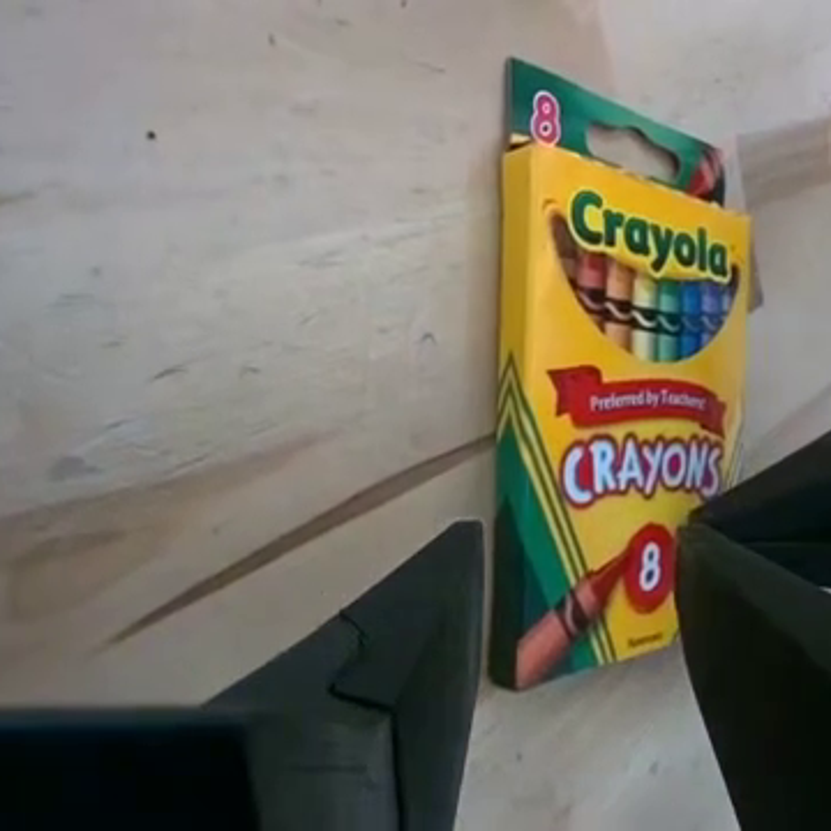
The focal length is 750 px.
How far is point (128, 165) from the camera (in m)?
0.10
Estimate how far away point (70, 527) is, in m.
0.09
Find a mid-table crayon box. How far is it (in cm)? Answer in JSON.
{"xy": [626, 245], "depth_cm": 14.6}
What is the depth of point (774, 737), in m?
0.07
